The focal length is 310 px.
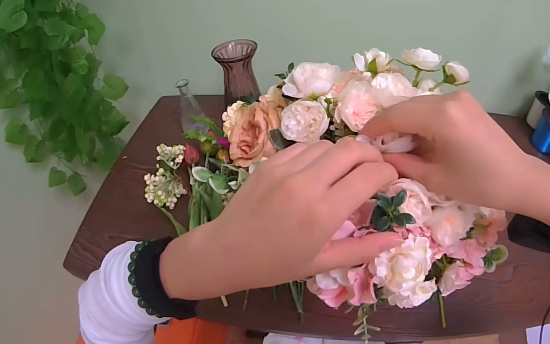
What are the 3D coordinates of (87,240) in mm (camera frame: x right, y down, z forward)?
(-407, 147, 556)

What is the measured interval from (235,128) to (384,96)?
138 mm

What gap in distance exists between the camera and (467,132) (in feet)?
0.49

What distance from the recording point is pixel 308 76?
23.2 centimetres

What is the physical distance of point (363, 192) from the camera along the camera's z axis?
17.0cm

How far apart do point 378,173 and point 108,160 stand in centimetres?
79.3

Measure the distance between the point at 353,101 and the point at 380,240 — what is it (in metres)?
0.11

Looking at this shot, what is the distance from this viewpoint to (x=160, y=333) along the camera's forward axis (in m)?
0.78

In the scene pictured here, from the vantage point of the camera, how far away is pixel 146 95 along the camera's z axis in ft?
2.95

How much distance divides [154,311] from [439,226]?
0.737 ft

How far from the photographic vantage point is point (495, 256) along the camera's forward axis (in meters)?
0.24

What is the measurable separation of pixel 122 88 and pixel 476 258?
0.80 metres

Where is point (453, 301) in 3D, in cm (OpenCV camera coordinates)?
(28.2, 21.8, 40.5)

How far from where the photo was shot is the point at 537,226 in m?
0.17

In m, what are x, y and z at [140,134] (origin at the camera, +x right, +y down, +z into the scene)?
(-0.377, -0.098, 0.791)

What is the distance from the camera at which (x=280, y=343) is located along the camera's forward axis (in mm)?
568

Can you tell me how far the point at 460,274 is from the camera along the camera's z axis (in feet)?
0.70
